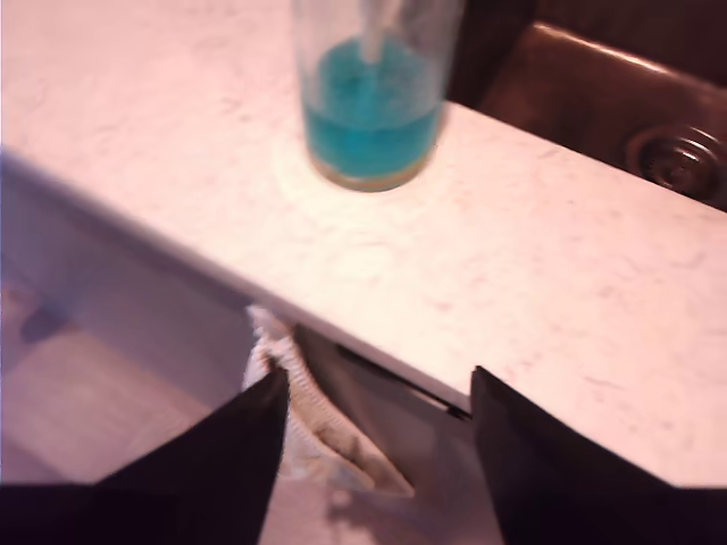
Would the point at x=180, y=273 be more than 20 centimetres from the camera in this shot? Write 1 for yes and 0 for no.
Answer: 1
